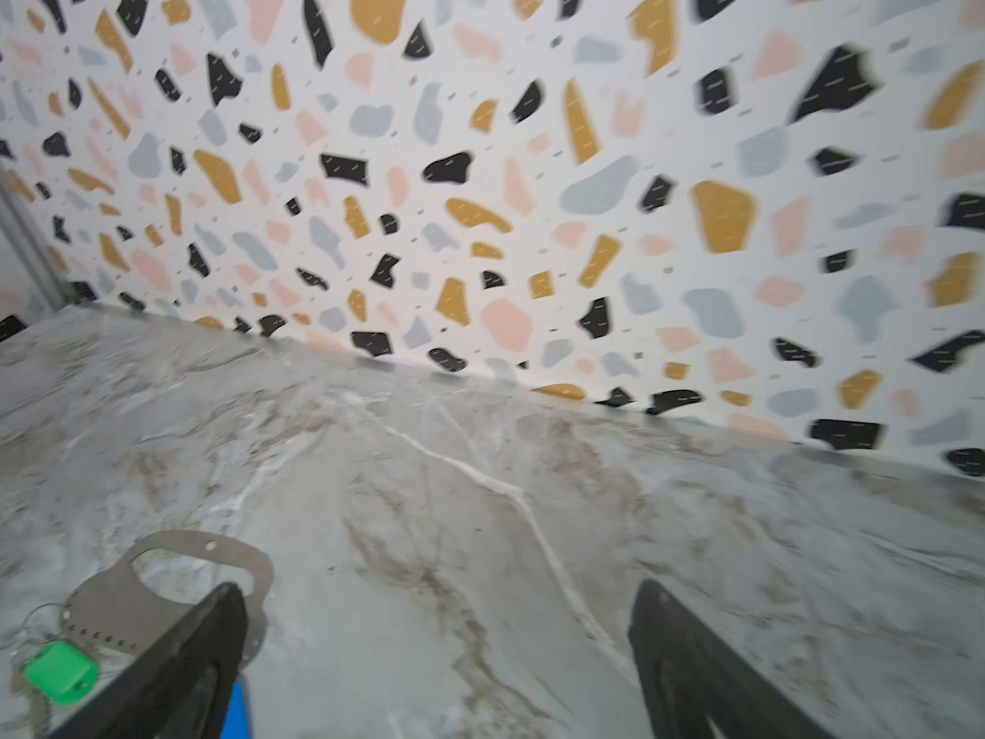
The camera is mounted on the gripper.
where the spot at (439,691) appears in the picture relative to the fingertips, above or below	below
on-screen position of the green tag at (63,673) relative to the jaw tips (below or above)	below
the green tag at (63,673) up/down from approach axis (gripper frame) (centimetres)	down 19
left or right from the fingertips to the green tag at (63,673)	left
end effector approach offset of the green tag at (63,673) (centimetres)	9
